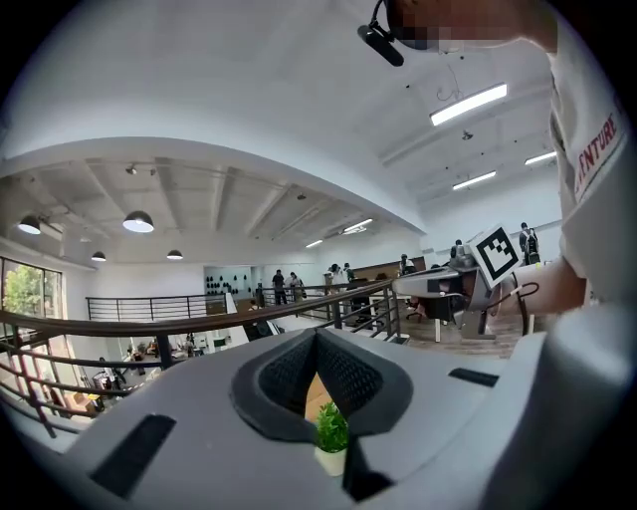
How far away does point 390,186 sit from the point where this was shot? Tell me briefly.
It's roughly 2.85 m from the lens.
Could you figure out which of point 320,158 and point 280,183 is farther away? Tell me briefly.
Point 280,183 is further away.
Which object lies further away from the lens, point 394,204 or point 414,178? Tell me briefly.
Point 414,178 is farther.
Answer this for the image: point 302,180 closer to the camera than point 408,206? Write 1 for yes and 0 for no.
1
